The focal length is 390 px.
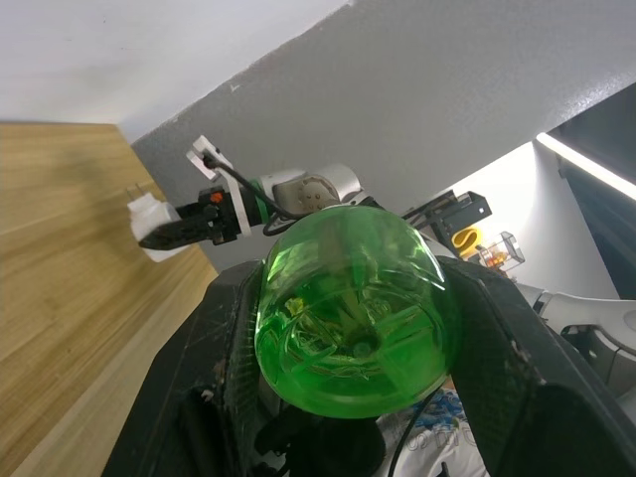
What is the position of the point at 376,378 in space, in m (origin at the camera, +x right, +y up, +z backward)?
(0.013, -0.031, -0.085)

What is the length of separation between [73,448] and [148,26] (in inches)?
14.64

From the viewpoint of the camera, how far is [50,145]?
0.429 metres

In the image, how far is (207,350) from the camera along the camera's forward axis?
64mm

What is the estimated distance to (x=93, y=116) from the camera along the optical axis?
1.648 ft

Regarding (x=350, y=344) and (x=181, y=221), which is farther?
(x=181, y=221)

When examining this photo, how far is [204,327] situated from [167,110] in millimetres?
674

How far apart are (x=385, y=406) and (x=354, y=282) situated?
3.2 centimetres

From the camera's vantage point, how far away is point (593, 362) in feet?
1.009

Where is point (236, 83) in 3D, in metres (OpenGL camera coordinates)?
(-0.146, 0.276, -0.709)

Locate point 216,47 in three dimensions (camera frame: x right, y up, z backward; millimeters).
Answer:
(-137, 259, -534)

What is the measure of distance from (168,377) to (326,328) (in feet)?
0.106

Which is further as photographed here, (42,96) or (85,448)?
(42,96)

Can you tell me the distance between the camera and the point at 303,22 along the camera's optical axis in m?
0.658

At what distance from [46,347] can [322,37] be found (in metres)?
0.641

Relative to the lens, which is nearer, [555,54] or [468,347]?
[468,347]

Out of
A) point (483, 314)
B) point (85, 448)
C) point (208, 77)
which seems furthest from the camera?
point (208, 77)

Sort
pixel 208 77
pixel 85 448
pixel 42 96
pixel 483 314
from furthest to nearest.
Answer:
1. pixel 208 77
2. pixel 42 96
3. pixel 85 448
4. pixel 483 314

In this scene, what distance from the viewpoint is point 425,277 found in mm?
77

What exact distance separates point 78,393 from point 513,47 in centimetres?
84.6

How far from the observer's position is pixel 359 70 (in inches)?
28.38

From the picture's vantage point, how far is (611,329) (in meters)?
0.309

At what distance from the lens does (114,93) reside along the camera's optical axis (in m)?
0.476
